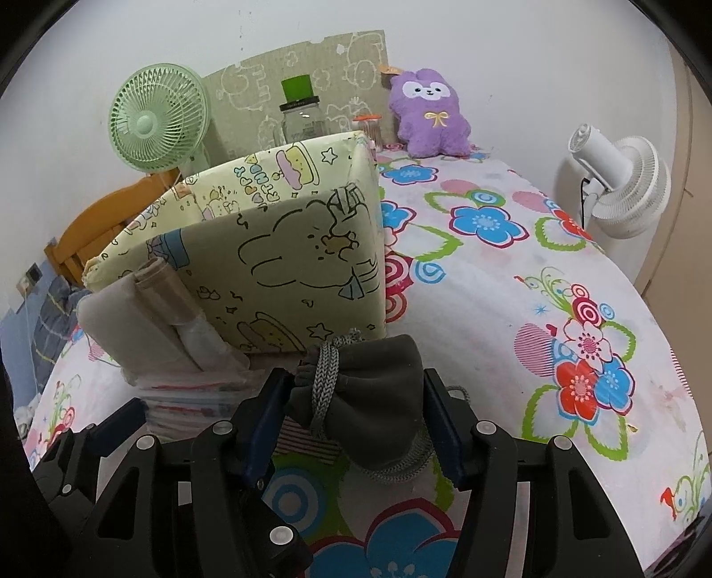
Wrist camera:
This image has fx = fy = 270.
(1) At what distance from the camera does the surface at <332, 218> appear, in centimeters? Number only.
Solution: 9.9
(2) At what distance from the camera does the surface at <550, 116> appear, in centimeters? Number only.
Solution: 42.8
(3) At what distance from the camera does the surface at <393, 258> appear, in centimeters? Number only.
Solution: 22.1
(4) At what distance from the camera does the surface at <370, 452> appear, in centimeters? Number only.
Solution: 8.7
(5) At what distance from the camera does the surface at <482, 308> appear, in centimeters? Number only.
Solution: 16.9
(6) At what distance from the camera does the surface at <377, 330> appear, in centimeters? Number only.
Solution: 14.5
